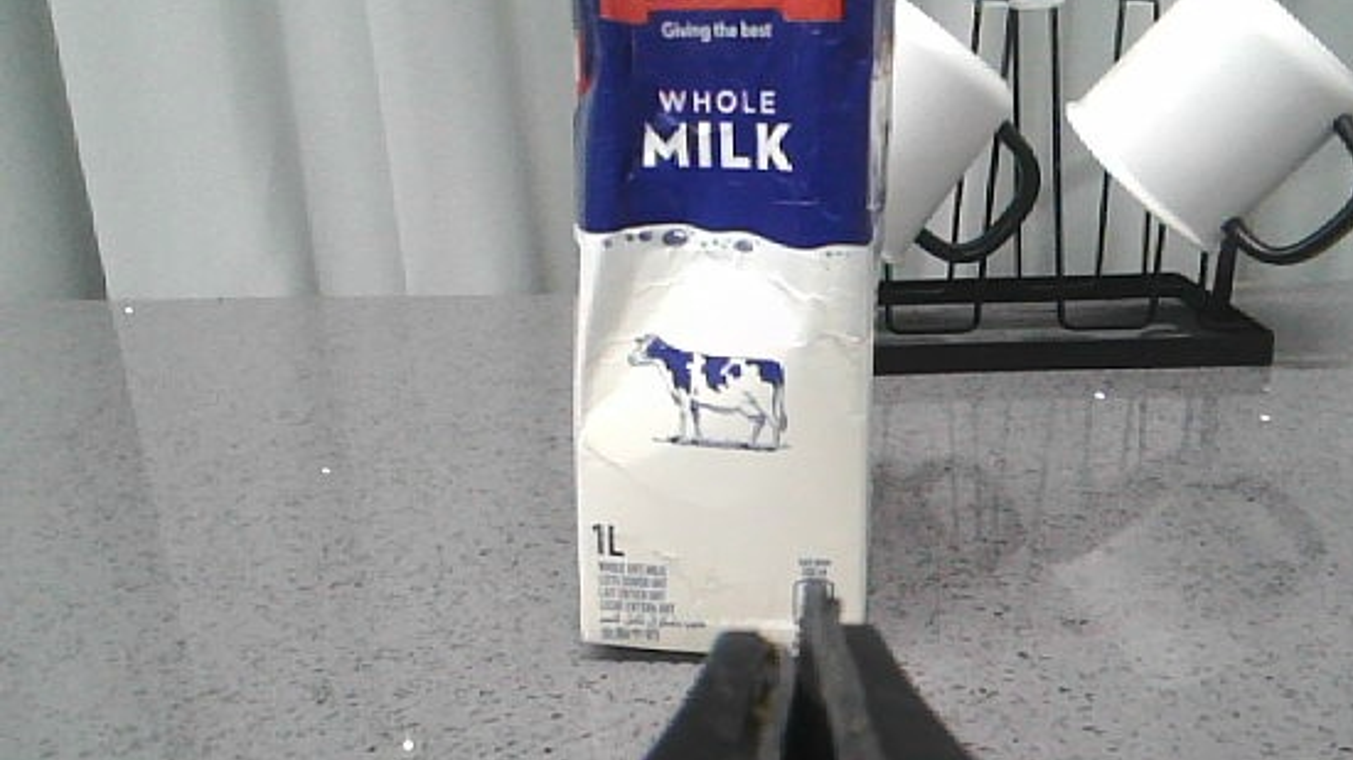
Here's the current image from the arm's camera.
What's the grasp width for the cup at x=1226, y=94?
approximately 12 cm
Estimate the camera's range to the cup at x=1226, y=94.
approximately 48 cm
